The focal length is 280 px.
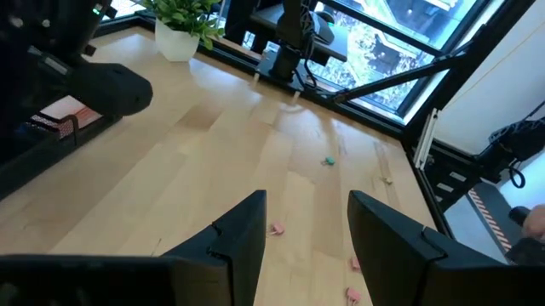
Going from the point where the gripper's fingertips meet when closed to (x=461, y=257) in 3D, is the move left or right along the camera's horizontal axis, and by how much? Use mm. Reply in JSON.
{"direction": "right", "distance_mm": 28}

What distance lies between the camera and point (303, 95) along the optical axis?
0.666 metres

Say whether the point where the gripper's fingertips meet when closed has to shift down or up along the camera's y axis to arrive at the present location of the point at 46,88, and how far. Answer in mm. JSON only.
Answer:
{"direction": "up", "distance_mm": 76}

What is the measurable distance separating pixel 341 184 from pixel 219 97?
0.280 m

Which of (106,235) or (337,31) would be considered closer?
(106,235)

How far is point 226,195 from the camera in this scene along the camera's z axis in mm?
349

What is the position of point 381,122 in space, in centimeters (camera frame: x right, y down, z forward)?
(26.6, -8.3, 68.4)

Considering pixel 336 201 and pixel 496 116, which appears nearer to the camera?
pixel 336 201

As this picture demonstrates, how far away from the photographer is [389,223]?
73 mm

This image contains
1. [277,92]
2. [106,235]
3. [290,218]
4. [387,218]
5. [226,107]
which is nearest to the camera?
[387,218]

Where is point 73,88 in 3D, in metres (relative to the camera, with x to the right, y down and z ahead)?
(-0.167, -0.056, 0.227)

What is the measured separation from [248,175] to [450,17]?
284.7 cm

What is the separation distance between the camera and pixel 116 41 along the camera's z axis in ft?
1.787

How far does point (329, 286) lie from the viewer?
12.00 inches

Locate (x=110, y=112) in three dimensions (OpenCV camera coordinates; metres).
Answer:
(-0.140, -0.037, 0.232)

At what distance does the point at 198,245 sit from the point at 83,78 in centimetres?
22.8

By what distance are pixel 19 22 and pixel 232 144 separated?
27.9cm

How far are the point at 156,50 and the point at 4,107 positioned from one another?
397 mm

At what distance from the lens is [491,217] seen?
2.124 meters

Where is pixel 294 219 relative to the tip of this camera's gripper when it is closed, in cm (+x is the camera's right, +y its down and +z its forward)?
(1.5, 6.5, 25.1)

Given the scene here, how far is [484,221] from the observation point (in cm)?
203.2

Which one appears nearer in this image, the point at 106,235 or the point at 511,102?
the point at 106,235

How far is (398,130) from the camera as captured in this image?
685mm

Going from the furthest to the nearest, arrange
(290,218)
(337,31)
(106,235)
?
(337,31)
(290,218)
(106,235)

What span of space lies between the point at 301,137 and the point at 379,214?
1.483ft

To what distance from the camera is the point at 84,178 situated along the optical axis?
29.0 centimetres

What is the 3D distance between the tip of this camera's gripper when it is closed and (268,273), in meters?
0.208
